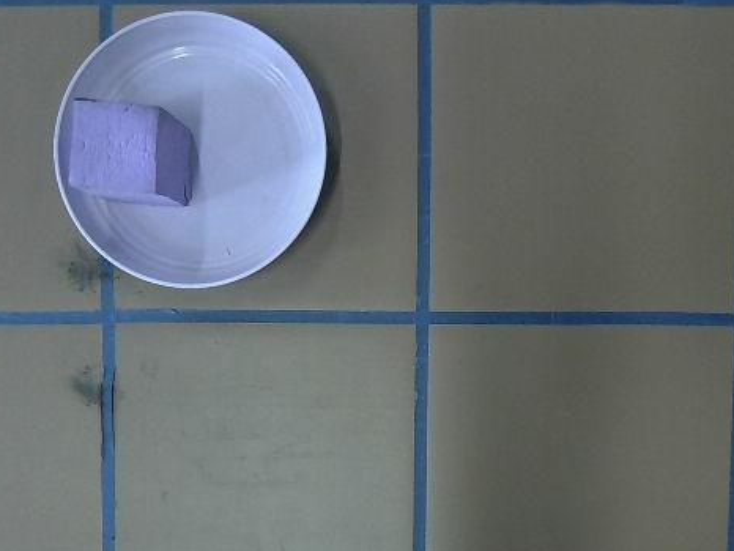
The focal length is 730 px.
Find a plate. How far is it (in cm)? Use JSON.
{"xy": [210, 68], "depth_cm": 54.4}
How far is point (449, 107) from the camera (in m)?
0.55
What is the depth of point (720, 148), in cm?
54.1
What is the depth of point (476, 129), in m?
0.55
